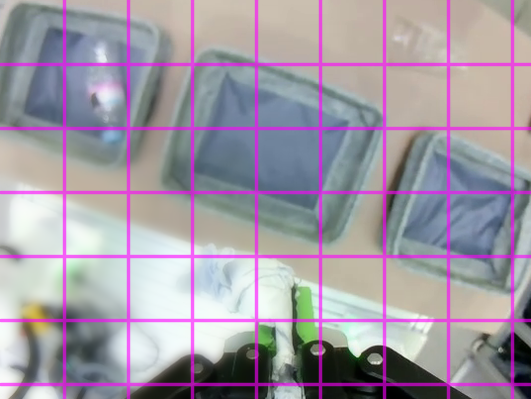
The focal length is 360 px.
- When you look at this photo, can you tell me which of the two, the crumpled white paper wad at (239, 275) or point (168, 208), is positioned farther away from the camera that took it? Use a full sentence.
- Checking the crumpled white paper wad at (239, 275) against point (168, 208), the farther from the camera turns out to be point (168, 208).
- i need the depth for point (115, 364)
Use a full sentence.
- From where the picture was taken, point (115, 364) is about 820 millimeters away.
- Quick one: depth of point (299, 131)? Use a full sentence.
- Looking through the camera, point (299, 131) is about 559 millimeters away.
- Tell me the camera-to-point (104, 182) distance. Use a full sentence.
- Looking through the camera, point (104, 182) is about 575 millimeters away.
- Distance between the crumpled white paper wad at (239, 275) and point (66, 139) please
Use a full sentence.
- Measured point to point, the crumpled white paper wad at (239, 275) and point (66, 139) are 543 millimeters apart.
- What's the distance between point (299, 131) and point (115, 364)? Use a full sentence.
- The actual distance between point (299, 131) and point (115, 364) is close to 738 millimeters.
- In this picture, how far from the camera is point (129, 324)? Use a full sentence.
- From the lens, point (129, 324) is about 793 millimeters away.
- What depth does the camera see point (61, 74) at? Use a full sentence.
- Point (61, 74) is at a depth of 526 millimeters.
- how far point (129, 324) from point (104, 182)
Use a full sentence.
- The distance separating point (129, 324) and point (104, 182) is roughly 397 millimeters.
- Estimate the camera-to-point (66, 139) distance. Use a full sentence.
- The distance from the camera to point (66, 139) is 549 millimeters.
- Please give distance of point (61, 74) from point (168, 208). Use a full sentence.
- The straight-line distance between point (61, 74) and point (168, 208) is 302 millimeters.
